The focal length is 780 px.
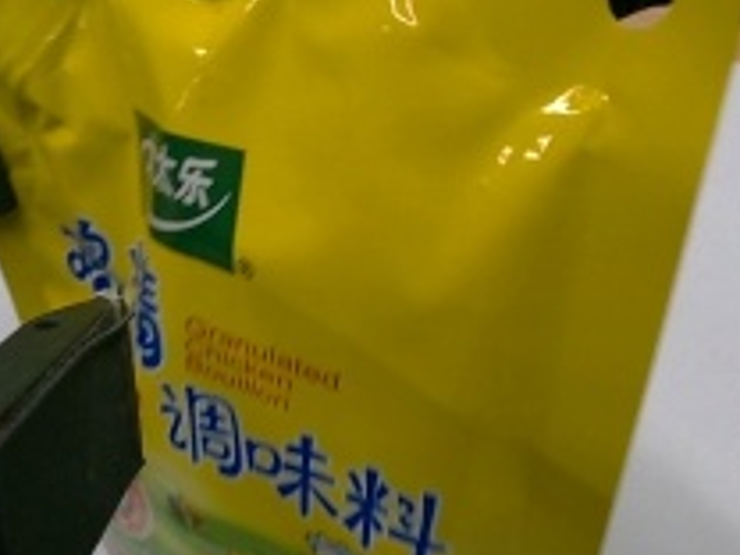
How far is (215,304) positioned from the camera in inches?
5.24

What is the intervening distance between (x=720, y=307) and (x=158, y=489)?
23.4 cm

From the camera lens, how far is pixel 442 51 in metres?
0.105

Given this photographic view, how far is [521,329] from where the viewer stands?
10.8 centimetres

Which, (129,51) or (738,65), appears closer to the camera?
(129,51)

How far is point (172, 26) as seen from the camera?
13.0cm

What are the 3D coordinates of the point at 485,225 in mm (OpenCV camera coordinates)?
(16, -7, 105)

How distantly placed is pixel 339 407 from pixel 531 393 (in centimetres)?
3.2

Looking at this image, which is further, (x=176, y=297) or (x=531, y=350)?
(x=176, y=297)

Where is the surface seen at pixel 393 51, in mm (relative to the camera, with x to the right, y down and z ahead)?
(3, -31, 108)

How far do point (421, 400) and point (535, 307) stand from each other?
0.076ft

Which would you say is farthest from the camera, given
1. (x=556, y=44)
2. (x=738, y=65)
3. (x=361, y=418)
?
(x=738, y=65)

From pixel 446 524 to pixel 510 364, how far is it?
0.031m

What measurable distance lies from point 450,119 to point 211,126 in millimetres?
42

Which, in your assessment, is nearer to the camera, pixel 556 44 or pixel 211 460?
pixel 556 44

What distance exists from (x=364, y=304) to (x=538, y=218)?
29 mm

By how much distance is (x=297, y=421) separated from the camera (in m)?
0.132

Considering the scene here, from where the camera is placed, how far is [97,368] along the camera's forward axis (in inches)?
3.36

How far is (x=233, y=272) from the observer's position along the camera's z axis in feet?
0.420

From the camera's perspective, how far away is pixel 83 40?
0.148 m

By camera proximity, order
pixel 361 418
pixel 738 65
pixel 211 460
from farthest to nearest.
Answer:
pixel 738 65
pixel 211 460
pixel 361 418

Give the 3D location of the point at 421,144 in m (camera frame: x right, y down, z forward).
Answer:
(0.007, -0.018, 0.109)

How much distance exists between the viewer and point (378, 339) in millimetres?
116
